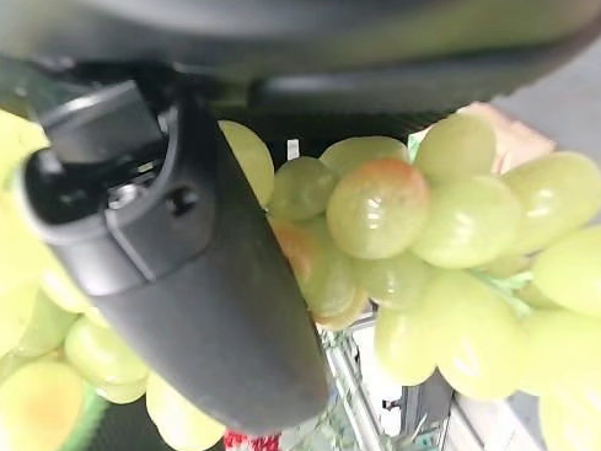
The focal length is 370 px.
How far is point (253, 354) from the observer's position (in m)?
0.065

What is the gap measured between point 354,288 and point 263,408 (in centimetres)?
3.7

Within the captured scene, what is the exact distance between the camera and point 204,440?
87 mm

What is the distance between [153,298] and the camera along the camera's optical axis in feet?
0.176

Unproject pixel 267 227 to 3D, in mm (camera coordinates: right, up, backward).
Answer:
(-6, 0, -67)

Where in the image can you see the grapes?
(471, 215)

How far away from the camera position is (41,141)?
70 mm

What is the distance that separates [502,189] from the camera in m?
0.085

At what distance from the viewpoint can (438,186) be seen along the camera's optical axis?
0.091 metres

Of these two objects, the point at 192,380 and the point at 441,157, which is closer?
the point at 192,380

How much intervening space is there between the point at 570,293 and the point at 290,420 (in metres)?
0.068

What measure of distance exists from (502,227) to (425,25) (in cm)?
5.4

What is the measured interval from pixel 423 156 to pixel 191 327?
0.072 m

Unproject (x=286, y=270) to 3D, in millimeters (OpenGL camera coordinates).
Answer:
(-3, -9, -71)

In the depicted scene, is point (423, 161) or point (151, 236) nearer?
point (151, 236)

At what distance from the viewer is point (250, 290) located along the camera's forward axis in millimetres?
61

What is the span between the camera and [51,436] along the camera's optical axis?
8.2cm
